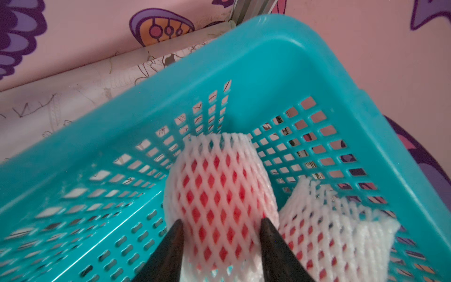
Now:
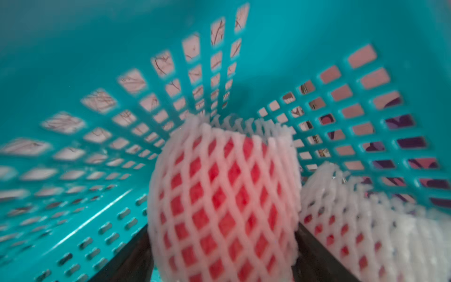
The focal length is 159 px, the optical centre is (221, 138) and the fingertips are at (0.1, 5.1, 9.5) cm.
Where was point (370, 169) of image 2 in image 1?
[330, 178]
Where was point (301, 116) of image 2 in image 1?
[277, 140]
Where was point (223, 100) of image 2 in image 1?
[218, 123]
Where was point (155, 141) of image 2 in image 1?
[162, 161]
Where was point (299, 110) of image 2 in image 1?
[275, 135]
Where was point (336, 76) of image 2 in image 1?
[295, 114]
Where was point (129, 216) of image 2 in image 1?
[141, 229]
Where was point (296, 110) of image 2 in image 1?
[273, 135]
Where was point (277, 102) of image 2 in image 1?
[259, 129]
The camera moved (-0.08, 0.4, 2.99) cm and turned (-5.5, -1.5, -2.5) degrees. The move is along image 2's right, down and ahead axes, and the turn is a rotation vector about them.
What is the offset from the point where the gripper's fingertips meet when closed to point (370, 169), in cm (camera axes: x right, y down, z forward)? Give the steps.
In image 1: (330, 178)
Lens distortion: small
With the camera's turn undone = (330, 178) rotated by (5.5, 1.5, 2.5) degrees = (332, 167)
Shift in x = 332 − 370 = -38 px
Pixels from centre = 332 − 221 = 111 px
Depth = (focal length × move right − pixels from centre × move ahead) / shift = (159 × (-0.08) − 111 × 2.99) / (-38) = (-12.72 − 331.89) / (-38) = -344.61 / (-38) = 9.1 cm
Right of the camera = (x − centre x) × depth / focal length = (370 − 221) × 9.1 / 159 = 8.5 cm
Down from the camera = (y − centre y) × depth / focal length = (169 − 138) × 9.1 / 159 = 1.8 cm
From the fingertips = (right, down, depth) − fingertips = (8.5, 1.8, 9.1) − (0.1, 5.1, 9.5) = (8.4, -3.3, -0.4) cm
Would closing now pinch that exact spot? no
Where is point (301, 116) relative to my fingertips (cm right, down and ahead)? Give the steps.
In image 1: (277, 140)
Lens distortion: small
With the camera's turn undone = (277, 140) rotated by (5.5, 1.5, 2.5) degrees = (282, 127)
Shift in x = 282 − 301 = -19 px
Pixels from centre = 282 − 221 = 61 px
Depth = (focal length × move right − pixels from centre × move ahead) / shift = (159 × (-0.08) − 61 × 2.99) / (-19) = (-12.72 − 182.39) / (-19) = -195.11 / (-19) = 10.3 cm
Right of the camera = (x − centre x) × depth / focal length = (301 − 221) × 10.3 / 159 = 5.2 cm
Down from the camera = (y − centre y) × depth / focal length = (116 − 138) × 10.3 / 159 = -1.4 cm
From the fingertips = (right, down, depth) − fingertips = (5.2, -1.4, 10.3) − (0.1, 5.1, 9.5) = (5.1, -6.5, 0.8) cm
Would closing now pinch that exact spot? no
